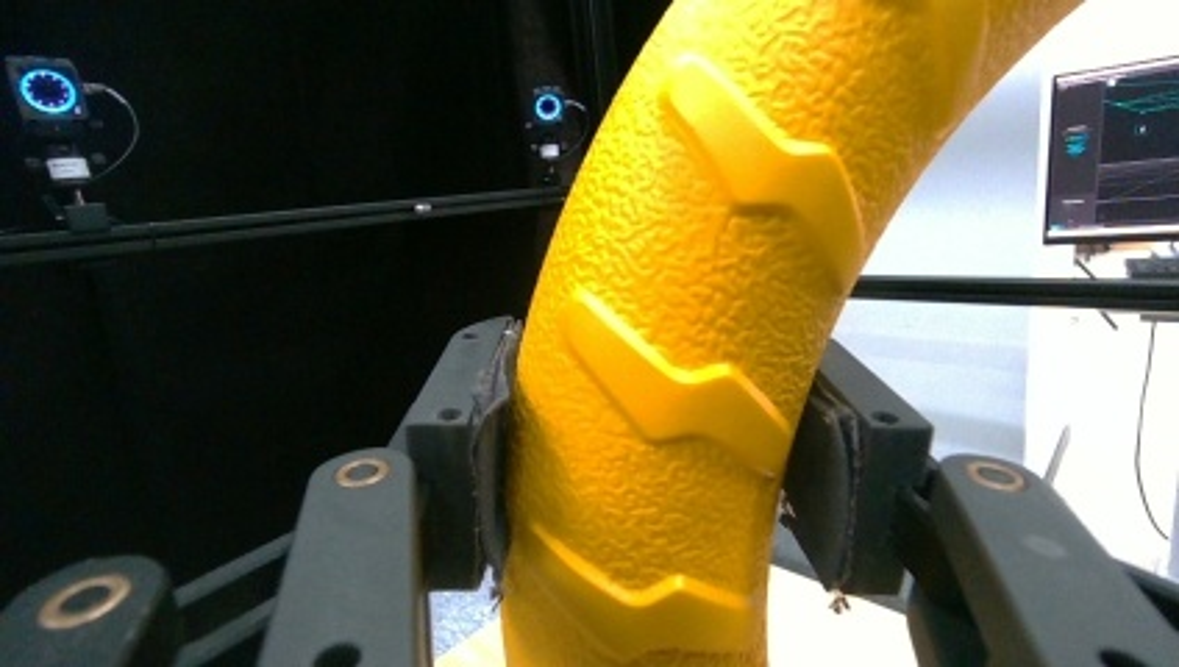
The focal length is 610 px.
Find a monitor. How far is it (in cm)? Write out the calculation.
Position in the image: (1110, 148)
Edge pixels: (1110, 68), (1110, 240)
Apparent span = 240 - 68 = 172 px
Real span: about 35.6 cm
Distance = focal length * real span / apparent span = 610 * 35.6 / 172 = 126.3 cm
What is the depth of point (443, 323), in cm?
136.4
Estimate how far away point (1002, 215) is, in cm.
142.8
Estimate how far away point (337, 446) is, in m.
1.23
